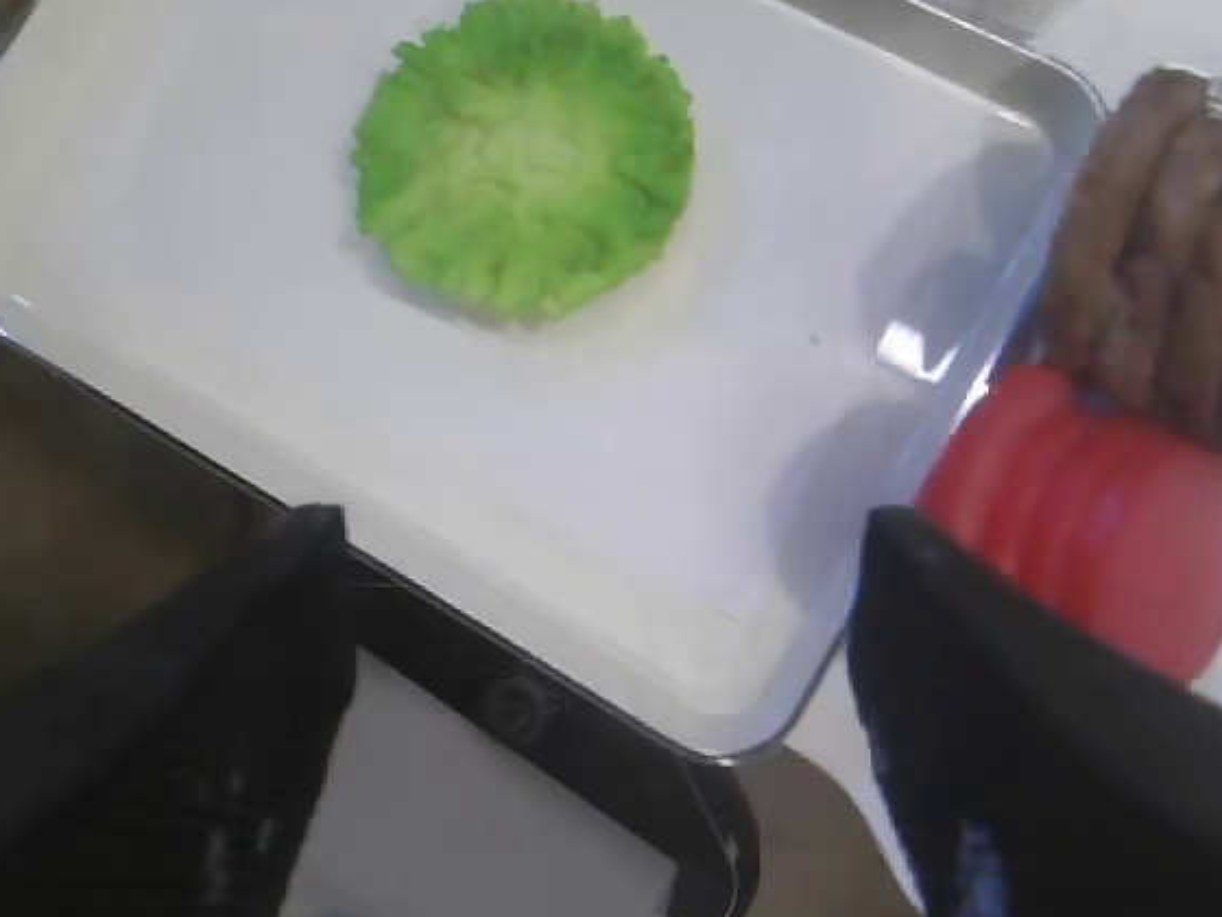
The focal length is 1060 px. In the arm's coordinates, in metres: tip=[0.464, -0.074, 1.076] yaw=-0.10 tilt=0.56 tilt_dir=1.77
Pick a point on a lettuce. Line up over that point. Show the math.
Lettuce: pixel (524, 158)
Where the gripper would land: (731, 549)
Error right in the picture ≈ -0.068 m
Error up in the picture ≈ 0.134 m
Picture right, in the arm's axes = (cos(yaw), sin(yaw)) = (cos(-0.10), sin(-0.10)) = (0.995, -0.100)
Picture up, in the arm's axes = (-sin(yaw), cos(yaw)) = (0.100, 0.995)
Move = error right * picture right + error up * picture up = -0.068 * (0.995, -0.100) + 0.134 * (0.100, 0.995) = (-0.054, 0.140) m
New position = tip + move = (0.464, -0.074) + (-0.054, 0.140) = (0.410, 0.066) m
Length of the move = sqrt((-0.054)^2 + 0.140^2) = 0.150 m
Lined up before moving (within 0.02 m)? 0.150 >= 0.02, so no
